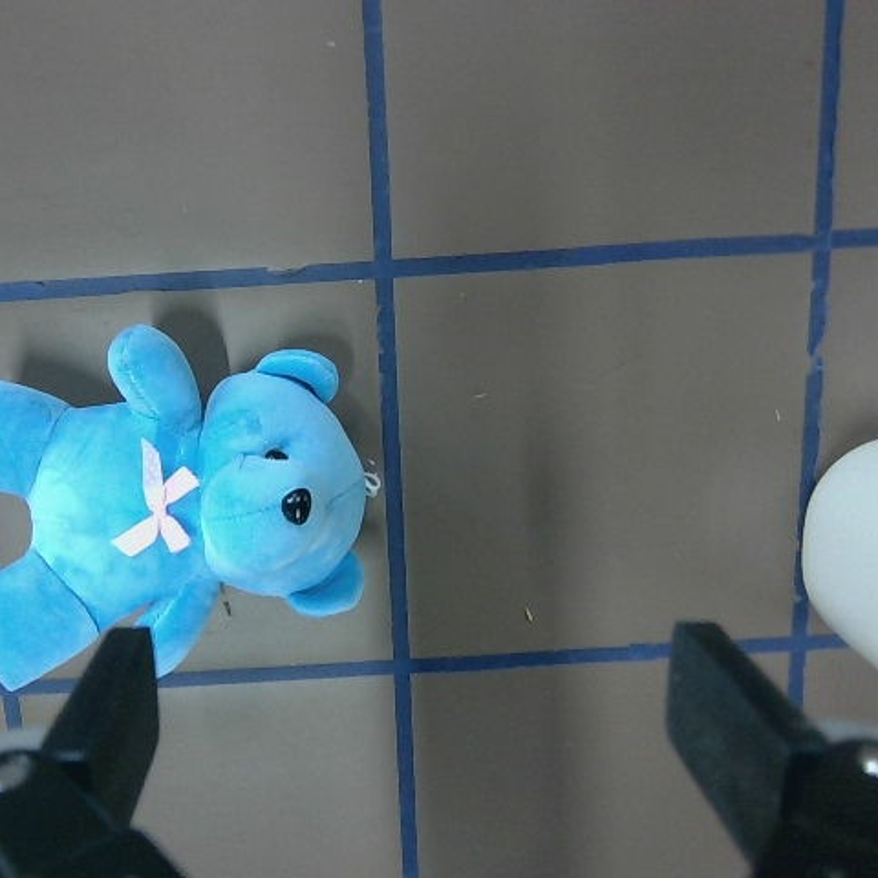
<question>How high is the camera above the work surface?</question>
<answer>The camera is at 47.0 centimeters.</answer>
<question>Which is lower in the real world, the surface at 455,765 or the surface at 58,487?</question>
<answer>It's the surface at 455,765.</answer>
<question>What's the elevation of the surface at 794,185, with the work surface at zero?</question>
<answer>It's 0.0 centimeters up.</answer>
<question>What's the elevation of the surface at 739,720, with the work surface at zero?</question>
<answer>It's 35.5 centimeters up.</answer>
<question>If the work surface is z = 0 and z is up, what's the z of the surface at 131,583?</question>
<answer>It's 6.6 centimeters up.</answer>
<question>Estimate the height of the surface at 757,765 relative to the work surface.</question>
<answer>It's 36.1 centimeters up.</answer>
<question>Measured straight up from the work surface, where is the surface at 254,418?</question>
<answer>It's 6.1 centimeters up.</answer>
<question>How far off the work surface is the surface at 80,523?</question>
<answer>Its height is 6.6 centimeters.</answer>
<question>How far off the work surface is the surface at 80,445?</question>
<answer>Its height is 5.7 centimeters.</answer>
